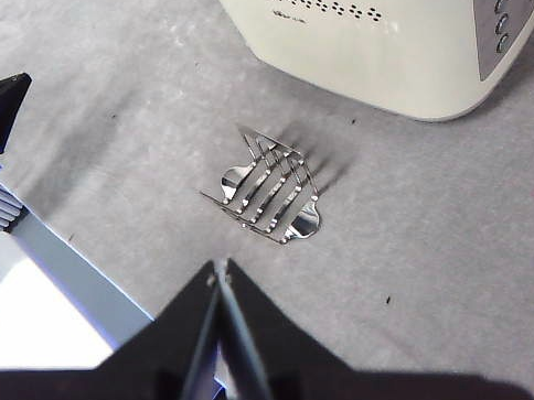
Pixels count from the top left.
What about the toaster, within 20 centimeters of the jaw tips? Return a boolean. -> False
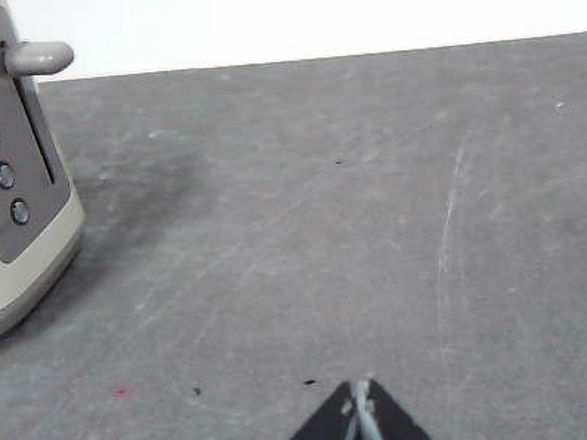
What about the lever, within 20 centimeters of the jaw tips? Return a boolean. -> False
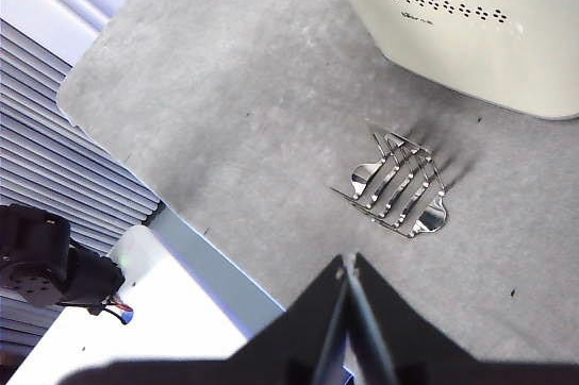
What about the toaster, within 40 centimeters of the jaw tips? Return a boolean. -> True
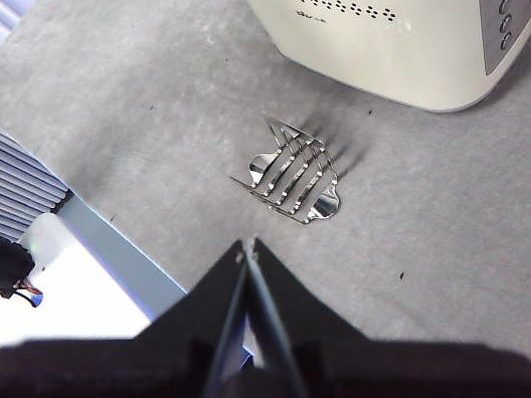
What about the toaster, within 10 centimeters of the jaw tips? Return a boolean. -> False
